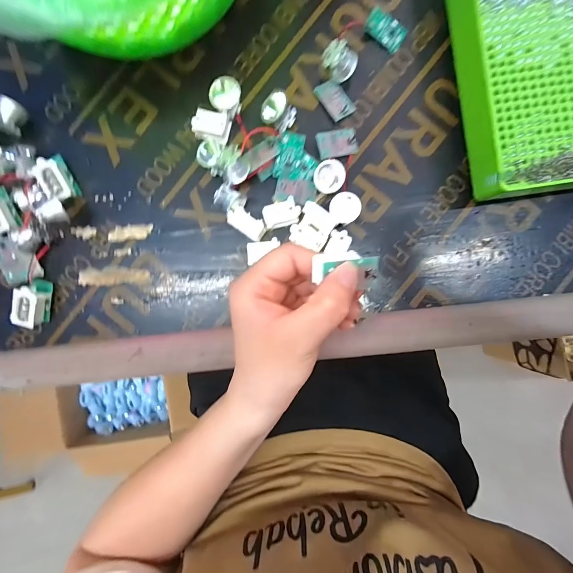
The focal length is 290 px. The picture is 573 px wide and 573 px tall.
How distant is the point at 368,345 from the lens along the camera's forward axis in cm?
22.7

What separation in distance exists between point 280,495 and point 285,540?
4.5 cm

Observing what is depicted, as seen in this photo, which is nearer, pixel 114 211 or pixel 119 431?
pixel 114 211

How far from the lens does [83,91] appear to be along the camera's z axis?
24.9cm

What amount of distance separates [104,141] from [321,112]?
7.10 inches

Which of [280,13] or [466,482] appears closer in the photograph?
[280,13]

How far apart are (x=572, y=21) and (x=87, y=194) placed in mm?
404

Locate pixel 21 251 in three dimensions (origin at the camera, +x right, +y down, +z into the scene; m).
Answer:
(-0.201, -0.027, 0.225)

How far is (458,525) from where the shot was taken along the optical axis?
0.22 metres

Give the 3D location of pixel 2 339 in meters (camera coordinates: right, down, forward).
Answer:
(-0.234, 0.043, 0.244)

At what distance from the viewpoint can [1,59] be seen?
24.5 cm

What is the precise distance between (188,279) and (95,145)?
0.14 m

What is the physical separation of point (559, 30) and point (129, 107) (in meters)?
0.34

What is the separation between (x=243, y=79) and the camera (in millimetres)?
244

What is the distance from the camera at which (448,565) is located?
18.0 cm

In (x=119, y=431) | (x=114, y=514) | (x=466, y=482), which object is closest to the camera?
(x=114, y=514)

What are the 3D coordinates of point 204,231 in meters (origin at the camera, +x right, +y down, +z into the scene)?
(-0.067, -0.046, 0.243)

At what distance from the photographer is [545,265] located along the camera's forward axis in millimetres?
239

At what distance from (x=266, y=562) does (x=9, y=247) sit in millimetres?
292

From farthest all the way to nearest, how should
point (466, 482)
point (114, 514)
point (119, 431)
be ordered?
point (119, 431), point (466, 482), point (114, 514)

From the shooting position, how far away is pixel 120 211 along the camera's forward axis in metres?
0.24

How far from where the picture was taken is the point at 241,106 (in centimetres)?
24.2

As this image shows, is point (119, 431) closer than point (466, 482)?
No
